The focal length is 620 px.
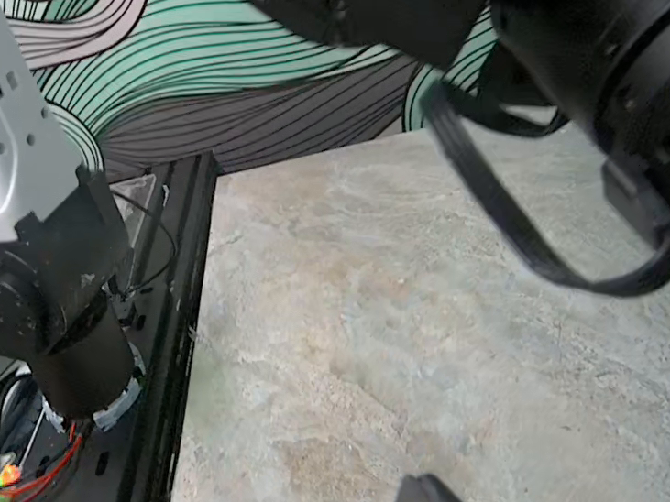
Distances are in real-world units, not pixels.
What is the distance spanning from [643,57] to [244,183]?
468 millimetres

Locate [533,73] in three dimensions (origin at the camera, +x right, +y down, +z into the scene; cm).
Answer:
(5.2, -4.7, 19.1)

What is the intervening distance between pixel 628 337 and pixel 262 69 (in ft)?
1.198

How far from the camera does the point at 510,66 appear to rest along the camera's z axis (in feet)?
0.658

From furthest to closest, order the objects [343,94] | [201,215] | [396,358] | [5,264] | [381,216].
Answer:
[343,94] > [201,215] > [381,216] > [396,358] > [5,264]

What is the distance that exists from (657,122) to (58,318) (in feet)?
0.891

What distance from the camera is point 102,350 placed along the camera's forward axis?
0.363 meters

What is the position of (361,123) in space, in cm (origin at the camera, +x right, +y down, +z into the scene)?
(2.2, -12.1, 65.0)

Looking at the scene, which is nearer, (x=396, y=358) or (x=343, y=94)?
(x=396, y=358)

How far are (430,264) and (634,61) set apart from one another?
315mm

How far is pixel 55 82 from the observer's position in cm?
59.4

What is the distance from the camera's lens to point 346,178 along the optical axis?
1.888ft

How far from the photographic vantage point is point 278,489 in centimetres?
34.8

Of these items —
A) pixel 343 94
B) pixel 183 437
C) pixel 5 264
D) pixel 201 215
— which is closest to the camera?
pixel 5 264

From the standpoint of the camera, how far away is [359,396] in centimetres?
38.9

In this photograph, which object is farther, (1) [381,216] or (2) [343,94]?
(2) [343,94]

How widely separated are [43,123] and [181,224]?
0.898ft

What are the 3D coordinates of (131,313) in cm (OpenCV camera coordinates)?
(-15.0, 4.5, 45.0)

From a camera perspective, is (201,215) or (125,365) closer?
(125,365)

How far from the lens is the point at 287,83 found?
622mm

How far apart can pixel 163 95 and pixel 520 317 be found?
0.382 meters

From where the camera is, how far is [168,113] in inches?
24.66

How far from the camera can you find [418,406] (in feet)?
1.252
